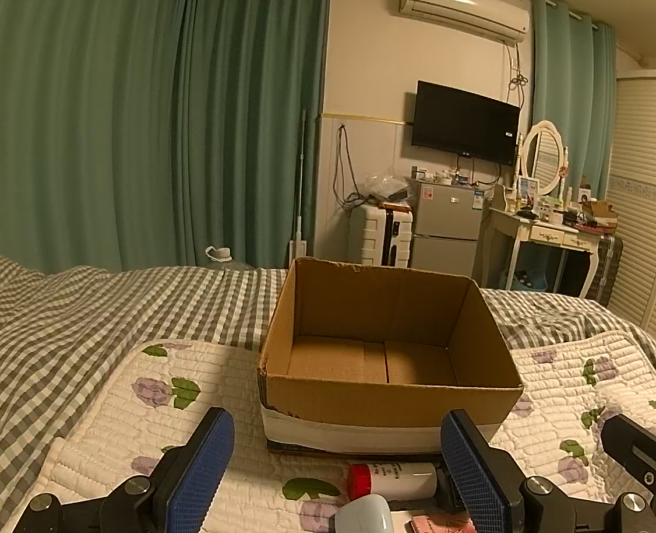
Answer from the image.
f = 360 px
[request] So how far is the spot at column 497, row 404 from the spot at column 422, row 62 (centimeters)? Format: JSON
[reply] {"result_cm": 229.3}
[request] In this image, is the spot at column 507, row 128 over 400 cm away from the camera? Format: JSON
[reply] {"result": false}
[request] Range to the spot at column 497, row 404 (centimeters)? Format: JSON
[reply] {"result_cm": 25.4}
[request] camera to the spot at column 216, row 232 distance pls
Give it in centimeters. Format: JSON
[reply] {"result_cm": 229.6}
